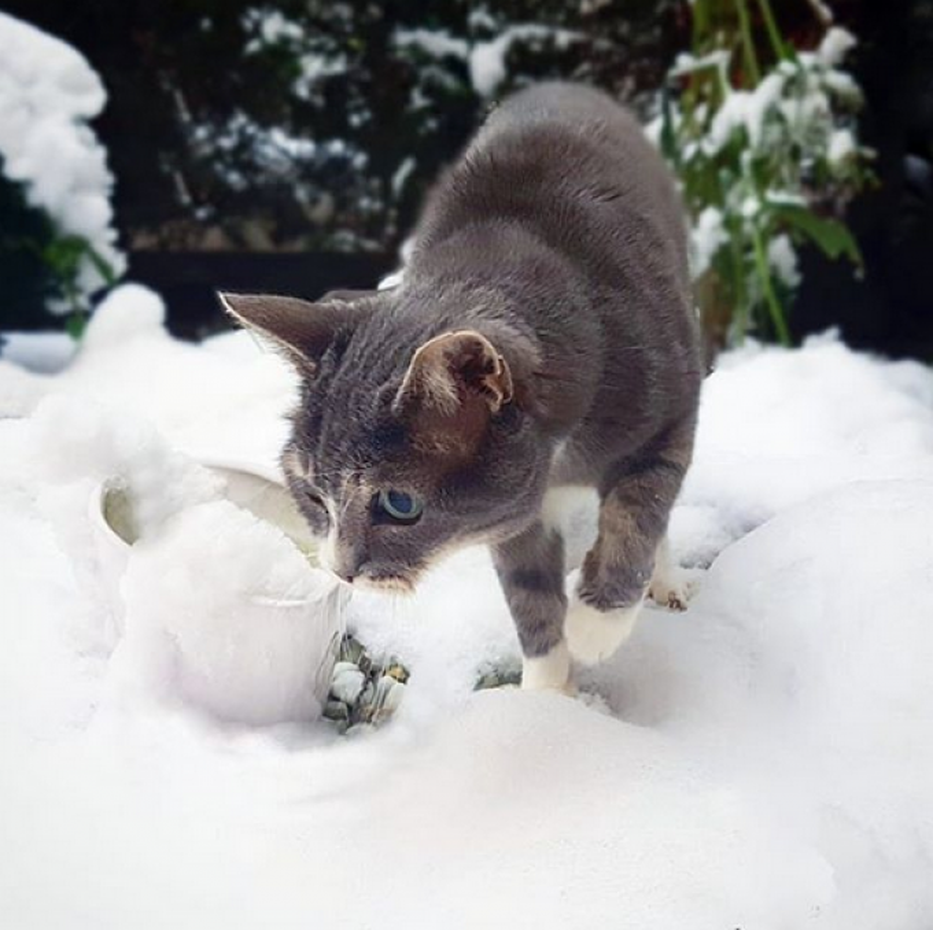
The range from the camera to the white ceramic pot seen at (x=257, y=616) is 99.2 cm.
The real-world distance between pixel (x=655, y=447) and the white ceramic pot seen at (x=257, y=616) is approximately 24.9 cm.
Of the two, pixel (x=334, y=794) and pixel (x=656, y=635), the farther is pixel (x=656, y=635).
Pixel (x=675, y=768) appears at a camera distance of 94.8 cm.
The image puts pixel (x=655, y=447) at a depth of 102.3 cm.
